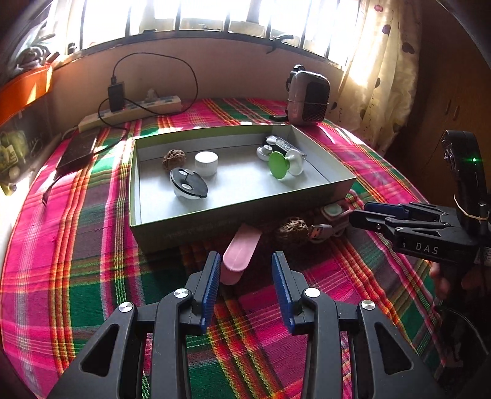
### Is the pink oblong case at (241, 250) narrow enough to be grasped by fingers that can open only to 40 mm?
Yes

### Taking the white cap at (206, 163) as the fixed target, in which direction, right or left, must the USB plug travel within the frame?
left

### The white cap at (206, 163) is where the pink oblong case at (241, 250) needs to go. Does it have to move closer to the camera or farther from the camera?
farther

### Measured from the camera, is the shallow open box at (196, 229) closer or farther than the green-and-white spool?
closer

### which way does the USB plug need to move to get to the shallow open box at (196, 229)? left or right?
left

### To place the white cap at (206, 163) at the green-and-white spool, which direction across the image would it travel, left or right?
right

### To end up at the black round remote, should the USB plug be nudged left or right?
left

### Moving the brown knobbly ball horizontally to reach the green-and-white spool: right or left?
right

